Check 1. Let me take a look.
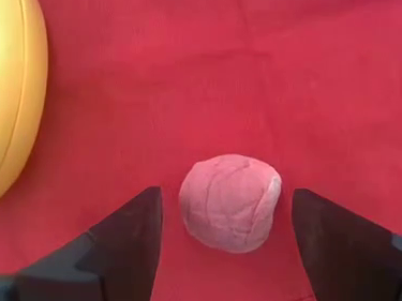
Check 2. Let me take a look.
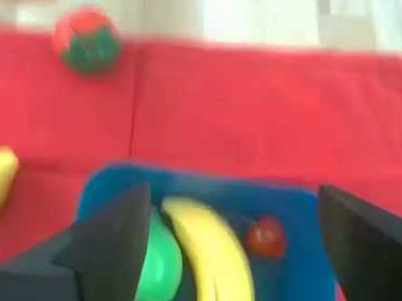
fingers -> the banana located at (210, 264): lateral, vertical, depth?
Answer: The banana located at (210, 264) is 0.2 inches to the left, 2.8 inches down and 2.4 inches forward.
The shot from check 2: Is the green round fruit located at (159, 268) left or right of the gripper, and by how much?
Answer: Looks like 1.2 inches to the left.
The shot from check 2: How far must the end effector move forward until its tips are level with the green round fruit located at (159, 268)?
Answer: 1.8 inches.
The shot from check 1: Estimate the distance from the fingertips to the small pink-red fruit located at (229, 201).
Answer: The gap is 0.1 inches.
